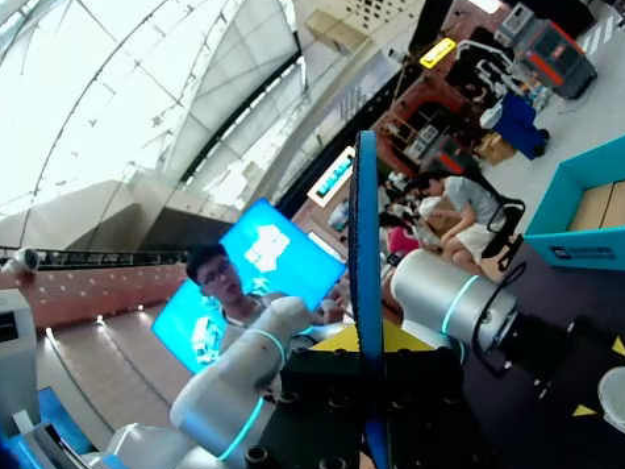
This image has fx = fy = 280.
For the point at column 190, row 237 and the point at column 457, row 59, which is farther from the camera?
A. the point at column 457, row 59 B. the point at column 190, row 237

B.

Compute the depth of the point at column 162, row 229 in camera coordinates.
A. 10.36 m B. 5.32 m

B.

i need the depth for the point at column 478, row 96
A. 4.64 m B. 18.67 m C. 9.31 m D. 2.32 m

A.

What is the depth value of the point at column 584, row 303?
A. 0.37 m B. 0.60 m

A.

